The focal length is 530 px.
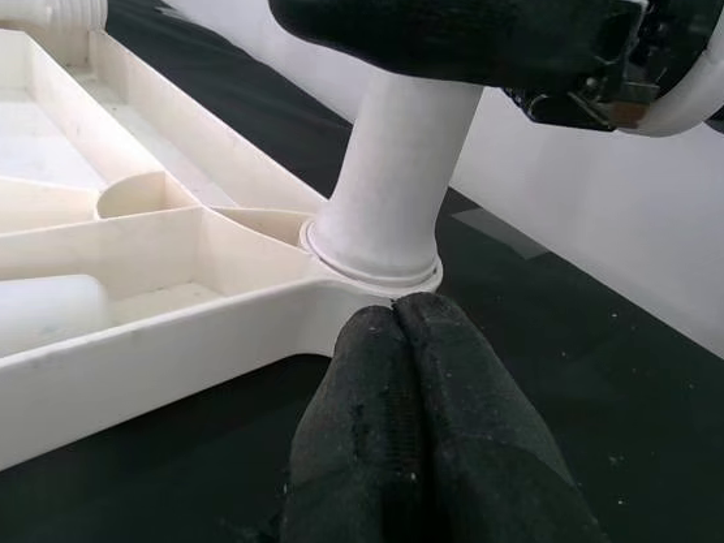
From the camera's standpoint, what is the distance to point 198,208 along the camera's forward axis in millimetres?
232

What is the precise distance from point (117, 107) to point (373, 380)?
0.393m

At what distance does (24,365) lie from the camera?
142 mm

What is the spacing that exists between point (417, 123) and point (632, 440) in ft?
0.606

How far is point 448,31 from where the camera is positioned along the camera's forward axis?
0.347 ft

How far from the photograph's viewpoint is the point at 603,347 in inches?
12.50

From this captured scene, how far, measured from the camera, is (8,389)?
0.471 ft

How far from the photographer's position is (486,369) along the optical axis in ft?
0.233

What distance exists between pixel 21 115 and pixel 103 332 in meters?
0.268

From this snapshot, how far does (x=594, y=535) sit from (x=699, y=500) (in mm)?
227

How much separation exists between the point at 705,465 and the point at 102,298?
10.88 inches

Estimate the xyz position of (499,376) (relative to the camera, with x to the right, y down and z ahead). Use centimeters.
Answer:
(1.8, 1.4, 7.1)

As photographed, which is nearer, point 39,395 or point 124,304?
point 39,395

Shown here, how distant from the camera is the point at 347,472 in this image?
5.9 centimetres

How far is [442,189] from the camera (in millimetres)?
210

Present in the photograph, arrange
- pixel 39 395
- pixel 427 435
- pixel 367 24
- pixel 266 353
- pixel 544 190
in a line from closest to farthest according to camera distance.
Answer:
1. pixel 427 435
2. pixel 367 24
3. pixel 39 395
4. pixel 266 353
5. pixel 544 190

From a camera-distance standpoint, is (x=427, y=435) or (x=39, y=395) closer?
(x=427, y=435)

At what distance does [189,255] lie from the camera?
0.243 m

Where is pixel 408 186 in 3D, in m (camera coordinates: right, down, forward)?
(0.017, -0.032, 0.201)

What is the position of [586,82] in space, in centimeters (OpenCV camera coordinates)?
(5.1, -4.3, 12.2)

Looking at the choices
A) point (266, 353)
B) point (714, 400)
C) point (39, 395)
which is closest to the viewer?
point (39, 395)

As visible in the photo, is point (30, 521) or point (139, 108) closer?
point (30, 521)

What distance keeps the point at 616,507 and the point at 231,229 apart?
7.78 inches
